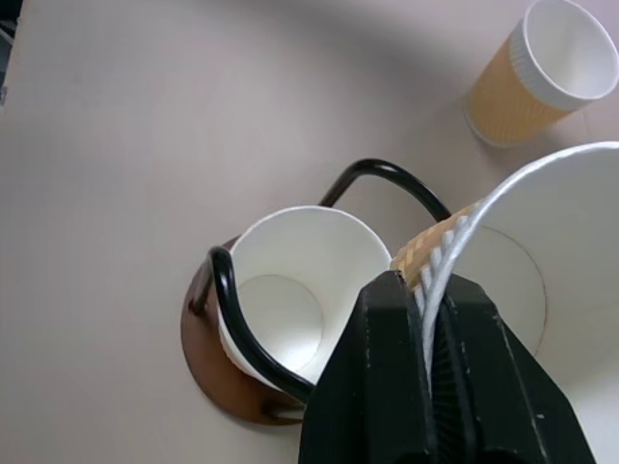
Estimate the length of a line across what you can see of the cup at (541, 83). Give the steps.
Physical span ≈ 6.0 cm
Edges: (512, 31), (560, 116)
Apparent span = √((560 − 512)² + (116 − 31)²) = 98 px
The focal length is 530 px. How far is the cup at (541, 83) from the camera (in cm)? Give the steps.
Distance from the camera = focal length × physical span ÷ apparent span = 530 × 6.0 ÷ 98 = 32.4 cm
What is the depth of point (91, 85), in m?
0.294
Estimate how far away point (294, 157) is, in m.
0.323
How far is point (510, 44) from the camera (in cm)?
32.1
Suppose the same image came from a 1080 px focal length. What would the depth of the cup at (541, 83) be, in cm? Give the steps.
Distance from the camera = focal length × physical span ÷ apparent span = 1080 × 6.0 ÷ 98 = 66.1 cm
